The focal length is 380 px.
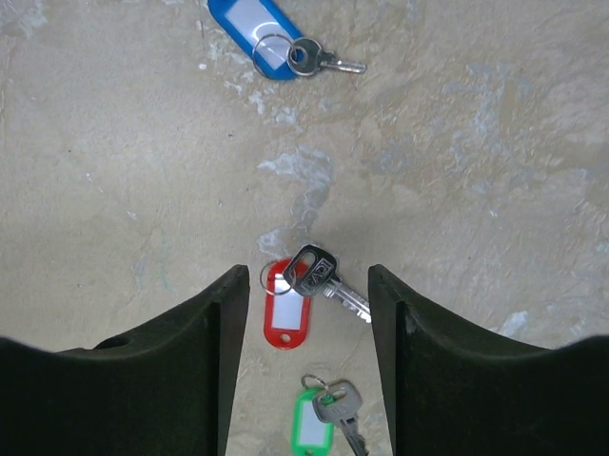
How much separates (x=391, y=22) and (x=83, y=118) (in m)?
0.144

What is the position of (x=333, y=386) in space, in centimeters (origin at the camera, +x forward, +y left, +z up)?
(19.8, -1.2, -8.1)

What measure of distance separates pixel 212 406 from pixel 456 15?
0.163 metres

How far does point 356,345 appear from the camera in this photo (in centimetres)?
19.1

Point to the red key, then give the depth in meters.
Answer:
[286, 319], 0.188 meters

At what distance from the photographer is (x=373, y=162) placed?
0.165 metres

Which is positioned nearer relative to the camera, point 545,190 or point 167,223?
point 545,190

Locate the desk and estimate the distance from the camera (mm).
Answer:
(143, 142), 173 mm

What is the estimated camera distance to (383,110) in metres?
0.159

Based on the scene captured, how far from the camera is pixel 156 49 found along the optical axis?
161 millimetres

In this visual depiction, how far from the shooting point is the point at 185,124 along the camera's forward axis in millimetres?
169

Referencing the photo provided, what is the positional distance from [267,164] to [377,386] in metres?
0.127

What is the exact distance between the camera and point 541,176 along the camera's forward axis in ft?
0.524

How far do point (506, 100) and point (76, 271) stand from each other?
22.2cm

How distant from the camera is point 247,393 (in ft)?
0.674

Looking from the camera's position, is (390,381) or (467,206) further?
(467,206)

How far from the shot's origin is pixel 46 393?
41mm

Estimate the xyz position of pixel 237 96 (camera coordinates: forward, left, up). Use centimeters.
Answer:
(16.3, 3.2, 6.0)
